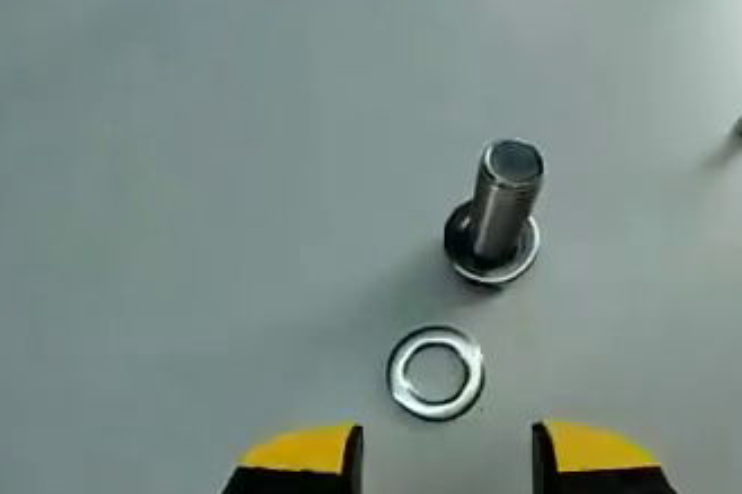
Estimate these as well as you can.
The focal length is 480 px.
Q1. Would the washer at column 449, row 339 go between two walls 1 in apart?
Options: Yes | No
A1. No

Q2. please estimate depth for the washer at column 449, row 339
Options: 12.2 in | 2.3 in | 4.0 in | 7.0 in
A2. 7.0 in

